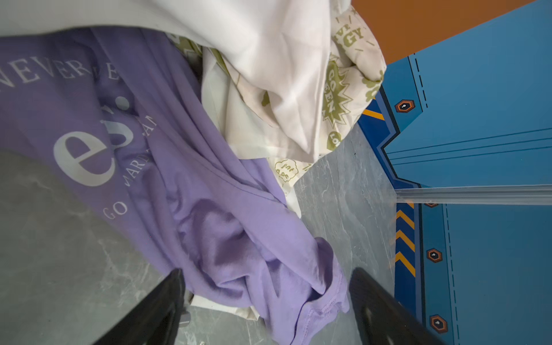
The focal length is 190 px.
In the camera image, which side of the gripper is the cloth at (154, 138) on: left or right? Return JSON.
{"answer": "left"}
Moving the cloth at (154, 138) horizontally to reach the plain white garment at (271, 36): right or left? Return JSON.
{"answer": "right"}
Vertically in the image, from the cloth at (154, 138) to the plain white garment at (271, 36): up or down? Return JSON.
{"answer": "up"}
